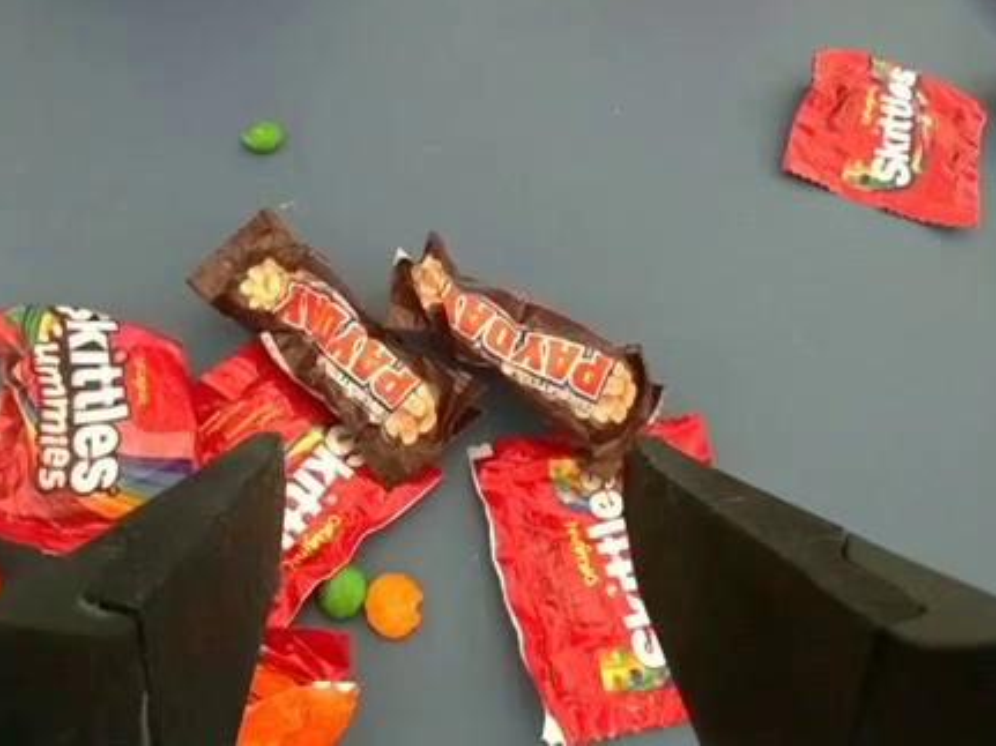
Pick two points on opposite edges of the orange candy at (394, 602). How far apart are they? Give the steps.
Physical size ≈ 1.6 cm
Edge pixels: (394, 573), (394, 638)
Size in pixels = 638 − 573 = 65 px
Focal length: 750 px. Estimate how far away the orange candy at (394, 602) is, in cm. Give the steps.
Depth = focal length × physical size ÷ size in pixels = 750 × 1.6 ÷ 65 = 18.5 cm
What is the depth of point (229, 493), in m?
0.082
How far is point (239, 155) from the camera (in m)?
0.287
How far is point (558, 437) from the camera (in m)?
0.228
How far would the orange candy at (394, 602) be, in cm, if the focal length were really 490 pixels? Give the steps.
Depth = focal length × physical size ÷ size in pixels = 490 × 1.6 ÷ 65 = 12.1 cm
